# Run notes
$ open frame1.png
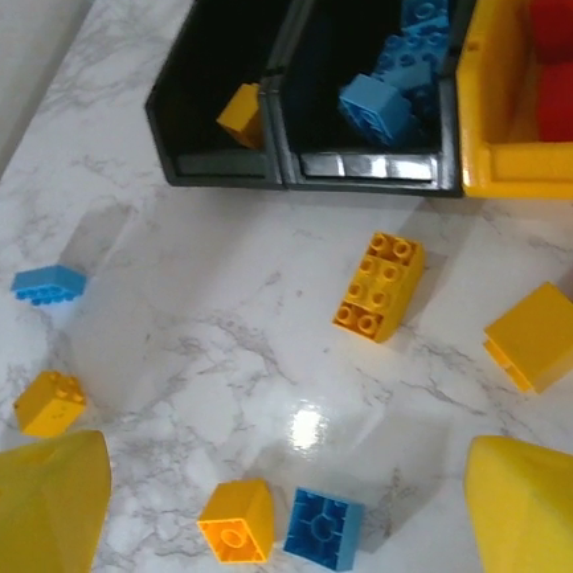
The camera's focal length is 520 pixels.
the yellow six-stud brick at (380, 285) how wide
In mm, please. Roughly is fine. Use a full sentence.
In reality, the yellow six-stud brick at (380, 285) is 35 millimetres wide.
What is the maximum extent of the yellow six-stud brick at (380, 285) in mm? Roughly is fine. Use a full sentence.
Measured end to end, the yellow six-stud brick at (380, 285) is approximately 61 millimetres.
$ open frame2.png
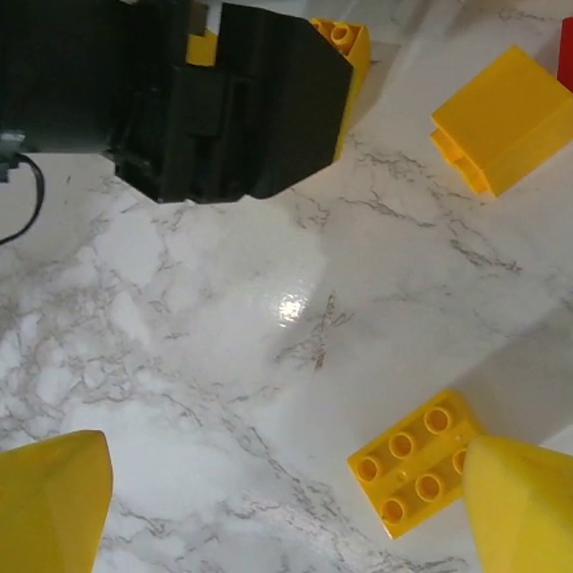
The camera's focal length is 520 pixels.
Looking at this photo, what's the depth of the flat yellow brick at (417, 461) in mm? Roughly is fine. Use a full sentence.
Along the camera's viewing axis, the flat yellow brick at (417, 461) is 185 millimetres out.
